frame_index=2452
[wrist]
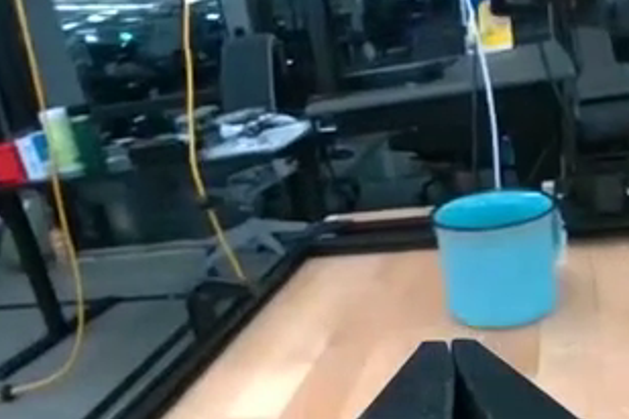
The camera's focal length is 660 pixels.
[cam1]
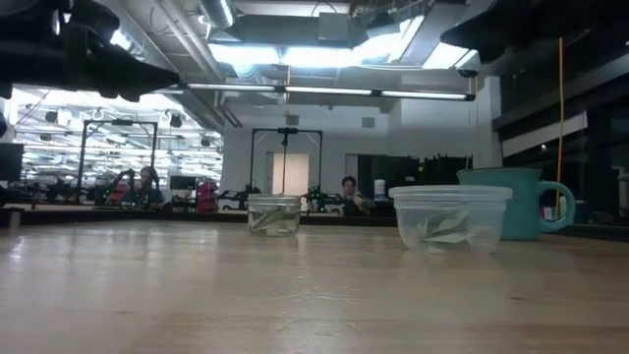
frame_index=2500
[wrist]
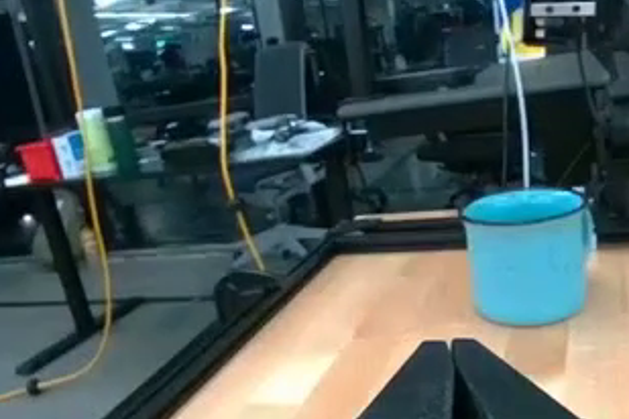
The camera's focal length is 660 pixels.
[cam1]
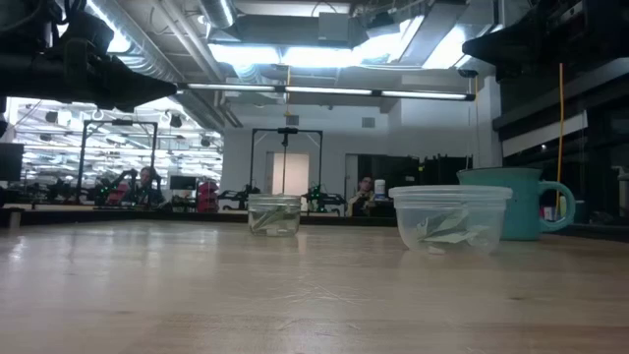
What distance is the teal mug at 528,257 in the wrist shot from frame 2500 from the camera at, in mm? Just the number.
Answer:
536
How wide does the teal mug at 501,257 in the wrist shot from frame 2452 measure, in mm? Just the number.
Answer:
103
